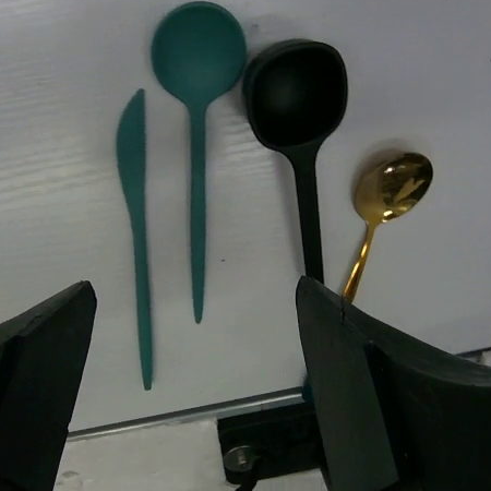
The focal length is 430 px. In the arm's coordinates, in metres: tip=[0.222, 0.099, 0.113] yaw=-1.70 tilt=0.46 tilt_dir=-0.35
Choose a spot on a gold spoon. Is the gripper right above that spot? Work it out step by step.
Gold spoon: pixel (391, 188)
Going straight down, the gripper lands at: (182, 199)
Error right in the image ≈ 0.110 m
Error up in the image ≈ 0.005 m
Image right, in the arm's axes = (cos(yaw), sin(yaw)) = (cos(-1.70), sin(-1.70)) = (-0.129, -0.992)
Image up, in the arm's axes = (-sin(yaw), cos(yaw)) = (0.992, -0.129)
Move = error right × image right + error up × image up = 0.110 × (-0.129, -0.992) + 0.005 × (0.992, -0.129) = (-0.009, -0.110) m
Target = tip + move = (0.222, 0.099) + (-0.009, -0.110) = (0.213, -0.011) m
Distance to move = √((-0.009)² + (-0.110)²) = 0.110 m
Lined up (within 0.02 m)? 0.110 ≥ 0.02, so no
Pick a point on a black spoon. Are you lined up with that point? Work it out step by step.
Black spoon: pixel (294, 86)
Going straight down, the gripper lands at: (182, 199)
Error right in the image ≈ 0.050 m
Error up in the image ≈ 0.060 m
Image right, in the arm's axes = (cos(yaw), sin(yaw)) = (cos(-1.70), sin(-1.70)) = (-0.129, -0.992)
Image up, in the arm's axes = (-sin(yaw), cos(yaw)) = (0.992, -0.129)
Move = error right × image right + error up × image up = 0.050 × (-0.129, -0.992) + 0.060 × (0.992, -0.129) = (0.053, -0.057) m
Target = tip + move = (0.222, 0.099) + (0.053, -0.057) = (0.275, 0.042) m
Distance to move = √(0.053² + (-0.057)²) = 0.078 m
Lined up (within 0.02 m)? 0.078 ≥ 0.02, so no
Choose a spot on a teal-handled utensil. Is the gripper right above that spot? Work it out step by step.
Teal-handled utensil: pixel (132, 124)
Going straight down, the gripper lands at: (182, 199)
Error right in the image ≈ -0.023 m
Error up in the image ≈ 0.041 m
Image right, in the arm's axes = (cos(yaw), sin(yaw)) = (cos(-1.70), sin(-1.70)) = (-0.129, -0.992)
Image up, in the arm's axes = (-sin(yaw), cos(yaw)) = (0.992, -0.129)
Move = error right × image right + error up × image up = -0.023 × (-0.129, -0.992) + 0.041 × (0.992, -0.129) = (0.044, 0.018) m
Target = tip + move = (0.222, 0.099) + (0.044, 0.018) = (0.266, 0.117) m
Distance to move = √(0.044² + 0.018²) = 0.048 m
Lined up (within 0.02 m)? 0.048 ≥ 0.02, so no
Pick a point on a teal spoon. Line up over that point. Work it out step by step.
Teal spoon: pixel (200, 49)
Going straight down, the gripper lands at: (182, 199)
Error right in the image ≈ 0.009 m
Error up in the image ≈ 0.075 m
Image right, in the arm's axes = (cos(yaw), sin(yaw)) = (cos(-1.70), sin(-1.70)) = (-0.129, -0.992)
Image up, in the arm's axes = (-sin(yaw), cos(yaw)) = (0.992, -0.129)
Move = error right × image right + error up × image up = 0.009 × (-0.129, -0.992) + 0.075 × (0.992, -0.129) = (0.073, -0.019) m
Target = tip + move = (0.222, 0.099) + (0.073, -0.019) = (0.295, 0.080) m
Distance to move = √(0.073² + (-0.019)²) = 0.075 m
Lined up before the move (within 0.02 m)? 0.075 ≥ 0.02, so no
